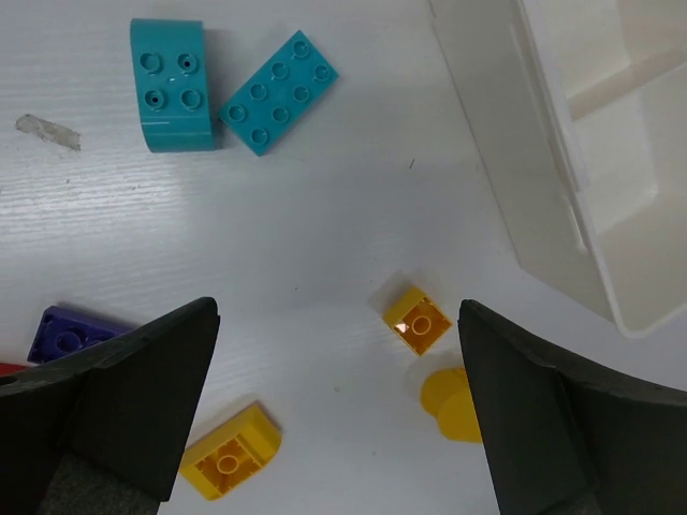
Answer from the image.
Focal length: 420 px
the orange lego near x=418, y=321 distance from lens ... 0.28 m.
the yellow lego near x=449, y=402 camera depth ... 0.28 m.
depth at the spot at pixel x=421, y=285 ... 0.29 m.
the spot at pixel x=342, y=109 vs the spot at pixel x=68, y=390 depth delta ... 0.18 m.
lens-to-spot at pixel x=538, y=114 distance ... 0.20 m.
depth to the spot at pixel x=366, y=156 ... 0.26 m.
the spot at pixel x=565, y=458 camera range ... 0.07 m.
